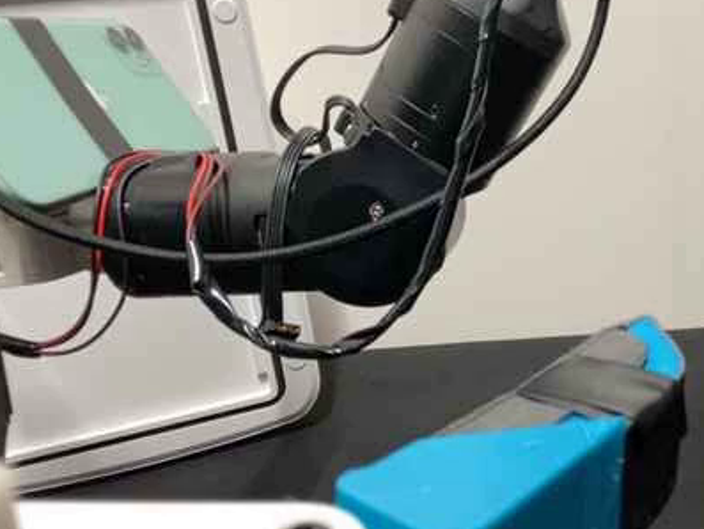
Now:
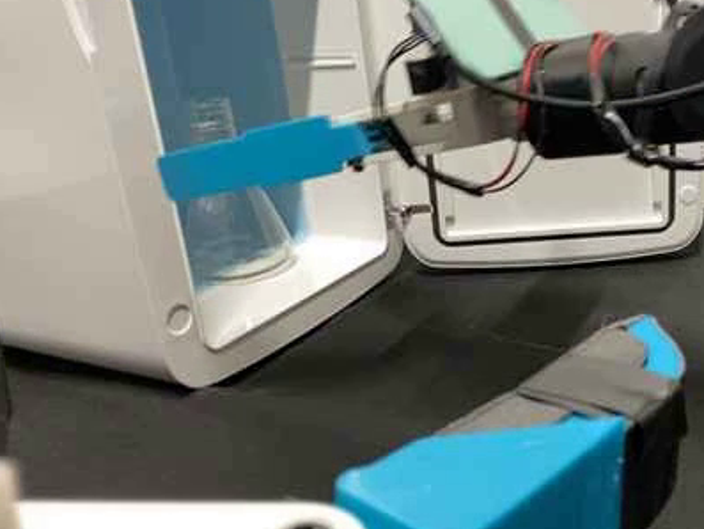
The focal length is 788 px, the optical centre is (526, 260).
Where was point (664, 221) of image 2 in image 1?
[273, 391]
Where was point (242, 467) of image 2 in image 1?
out of view
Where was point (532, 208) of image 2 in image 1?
[102, 406]
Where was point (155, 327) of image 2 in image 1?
out of view
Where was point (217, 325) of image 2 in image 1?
out of view
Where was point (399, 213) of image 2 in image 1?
out of view
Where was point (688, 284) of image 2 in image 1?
[296, 469]
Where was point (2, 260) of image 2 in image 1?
out of view
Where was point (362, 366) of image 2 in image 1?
out of view
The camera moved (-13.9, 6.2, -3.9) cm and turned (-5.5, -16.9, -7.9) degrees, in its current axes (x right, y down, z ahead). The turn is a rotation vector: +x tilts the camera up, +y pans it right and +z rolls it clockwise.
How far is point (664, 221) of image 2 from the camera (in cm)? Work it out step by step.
In image 1: (273, 391)
Lens distortion: small
With the camera's turn undone = (273, 391) rotated by (5.5, 16.9, 7.9) degrees = (505, 291)
Disparity in x = 505 - 664 = -159 px
Pixels from centre = 505 - 526 = -21 px
Depth = (focal length * move right - pixels from centre * move ahead) / disparity = (788 * (-13.9) - (-21) * (-3.9)) / (-159) = (-10953.2 - 81.9) / (-159) = -11035.1 / (-159) = 69.4 cm
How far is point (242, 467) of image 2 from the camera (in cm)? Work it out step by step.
In image 1: out of view, so can't triangulate
Estimated depth ≈ 43.4 cm
